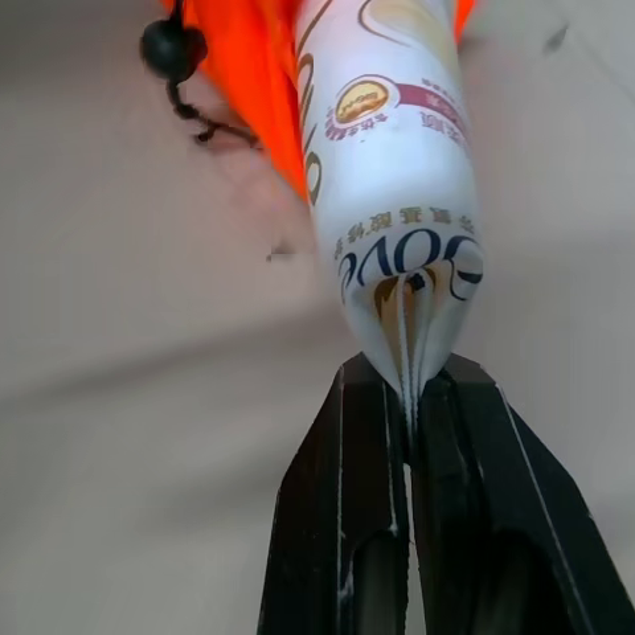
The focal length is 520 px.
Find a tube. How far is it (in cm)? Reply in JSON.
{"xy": [389, 158], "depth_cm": 8.7}
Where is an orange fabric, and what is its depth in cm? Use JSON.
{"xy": [258, 81], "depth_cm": 15.3}
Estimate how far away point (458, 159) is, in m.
0.093
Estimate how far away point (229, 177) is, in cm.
19.6
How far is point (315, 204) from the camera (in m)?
0.096
